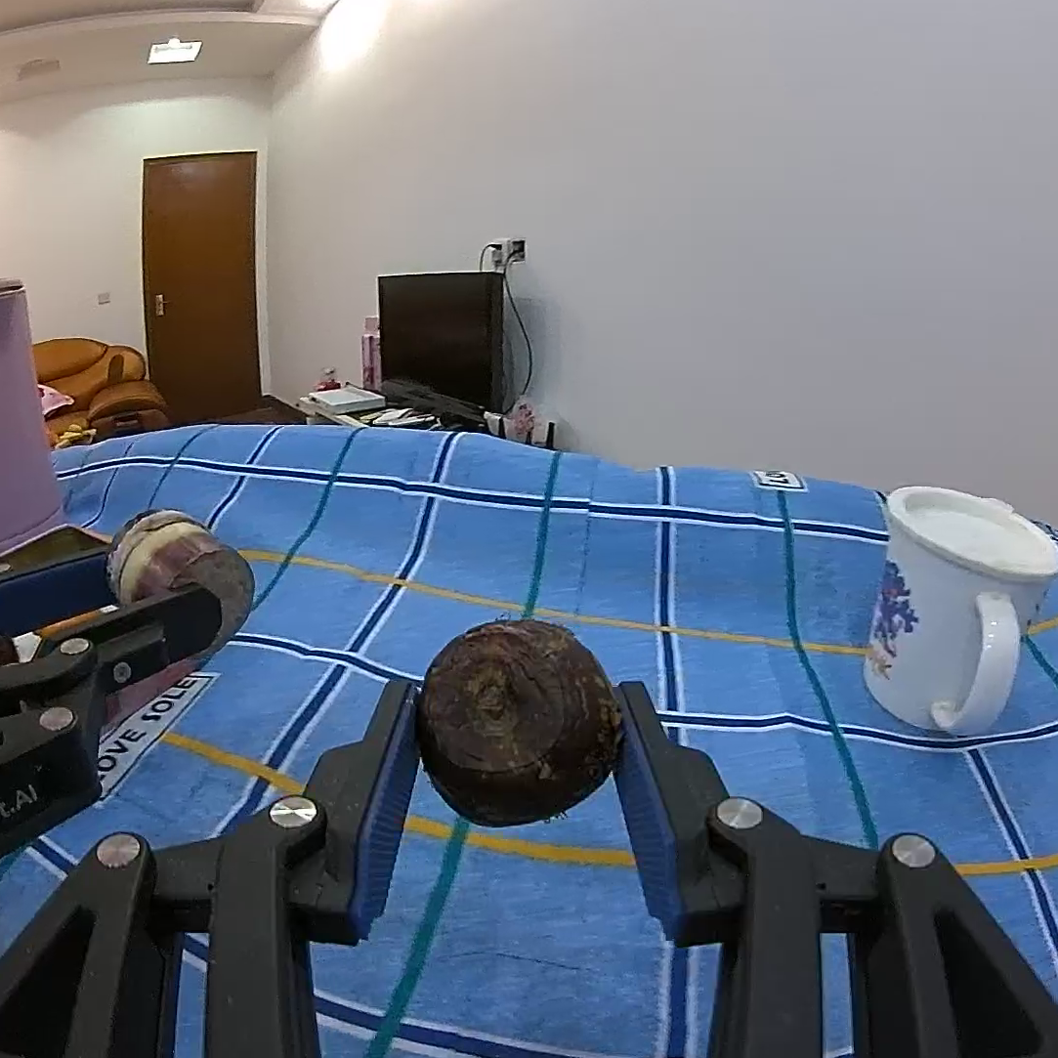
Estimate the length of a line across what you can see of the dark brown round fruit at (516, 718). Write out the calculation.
Physical size ≈ 3.8 cm
Edges: (498, 621), (537, 821)
Size in pixels = √((537 - 498)² + (821 - 621)²) = 204 px
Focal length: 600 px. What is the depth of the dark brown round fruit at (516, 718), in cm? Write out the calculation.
Distance from the camera = focal length × physical size / size in pixels = 600 × 3.8 / 204 = 11.2 cm
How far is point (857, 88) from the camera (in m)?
0.808
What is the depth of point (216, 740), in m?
0.221
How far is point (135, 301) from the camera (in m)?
3.354
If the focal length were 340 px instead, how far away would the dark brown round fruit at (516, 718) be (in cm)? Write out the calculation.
Distance from the camera = focal length × physical size / size in pixels = 340 × 3.8 / 204 = 6.3 cm
